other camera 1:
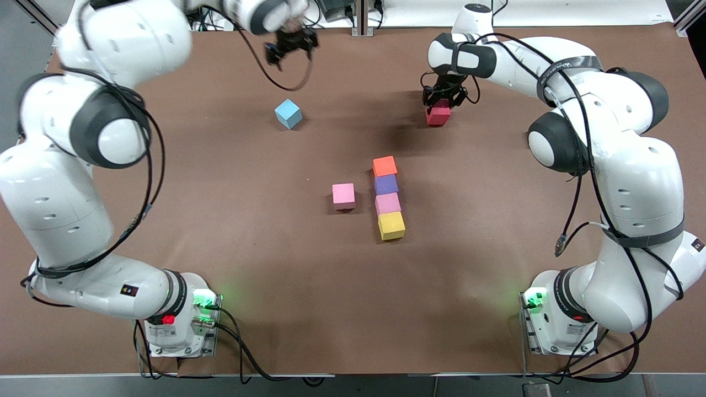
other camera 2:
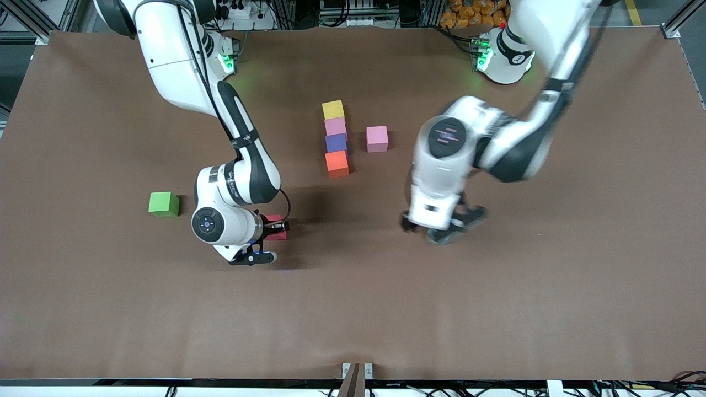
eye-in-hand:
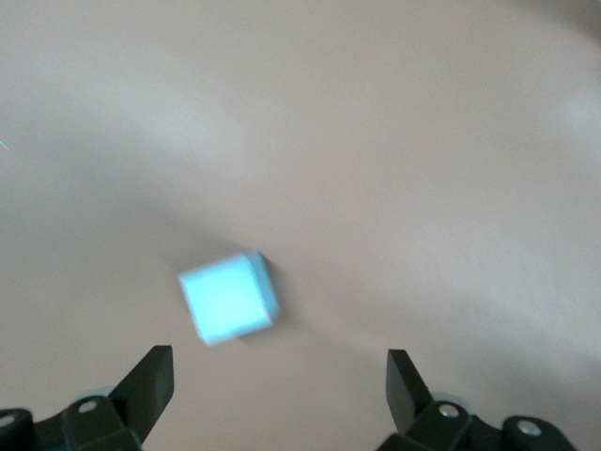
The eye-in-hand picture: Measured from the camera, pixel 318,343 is 36.8 centimetres away.
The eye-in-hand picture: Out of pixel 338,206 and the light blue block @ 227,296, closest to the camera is the light blue block @ 227,296.
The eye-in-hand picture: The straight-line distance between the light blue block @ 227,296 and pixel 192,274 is 7.9 centimetres.
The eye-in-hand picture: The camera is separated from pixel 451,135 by 35.8 centimetres.
